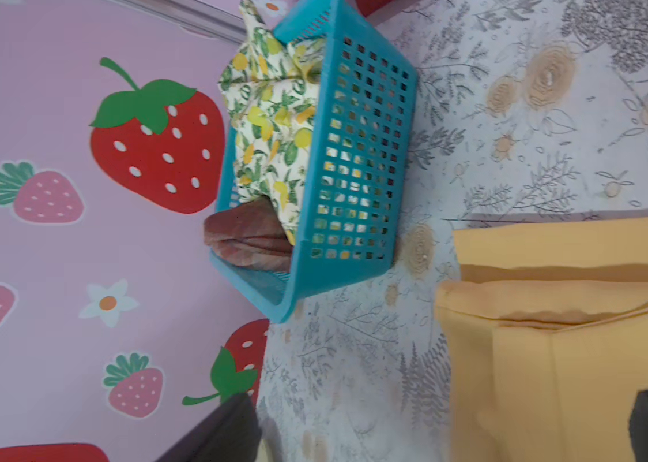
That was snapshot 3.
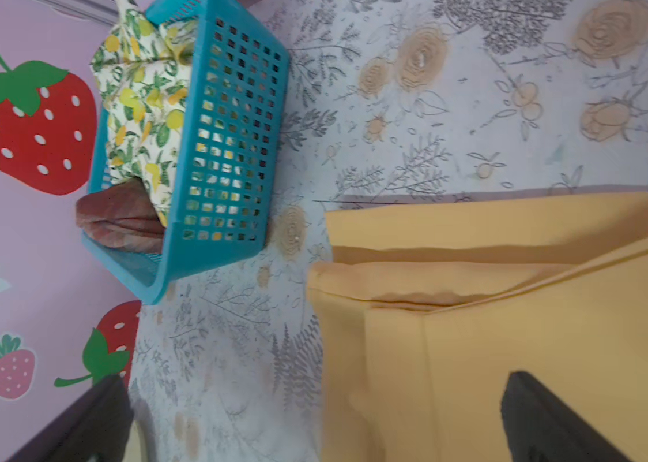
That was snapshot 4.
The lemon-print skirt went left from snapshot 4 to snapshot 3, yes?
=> no
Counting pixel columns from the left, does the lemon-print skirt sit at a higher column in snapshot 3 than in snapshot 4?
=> yes
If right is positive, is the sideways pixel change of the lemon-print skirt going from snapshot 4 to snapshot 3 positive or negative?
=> positive
